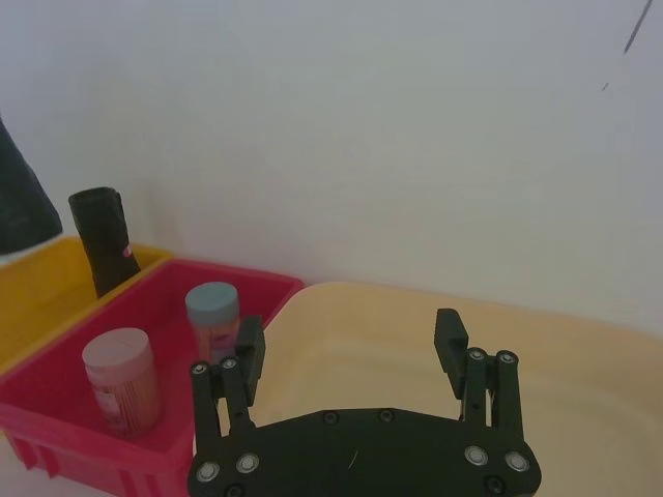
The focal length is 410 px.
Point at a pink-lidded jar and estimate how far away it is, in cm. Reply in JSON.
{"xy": [118, 359], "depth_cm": 31.6}
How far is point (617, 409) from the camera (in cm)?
35.5
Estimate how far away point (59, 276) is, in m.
0.54
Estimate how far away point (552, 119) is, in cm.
31.3
